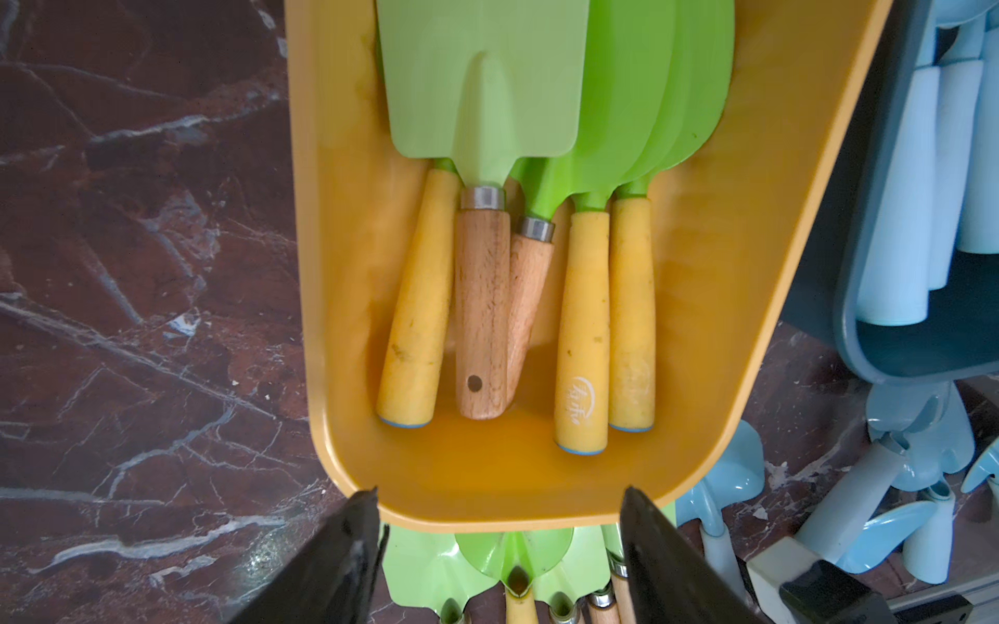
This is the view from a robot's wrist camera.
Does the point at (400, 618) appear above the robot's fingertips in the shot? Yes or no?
No.
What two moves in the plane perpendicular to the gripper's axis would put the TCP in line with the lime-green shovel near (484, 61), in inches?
Left by 0.2 inches, up by 4.2 inches.
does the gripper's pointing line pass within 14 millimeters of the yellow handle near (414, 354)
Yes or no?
No.
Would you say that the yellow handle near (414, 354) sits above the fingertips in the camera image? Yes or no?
Yes.
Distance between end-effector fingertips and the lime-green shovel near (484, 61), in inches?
5.3 inches.
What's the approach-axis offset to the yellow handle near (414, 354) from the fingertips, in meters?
0.058 meters.
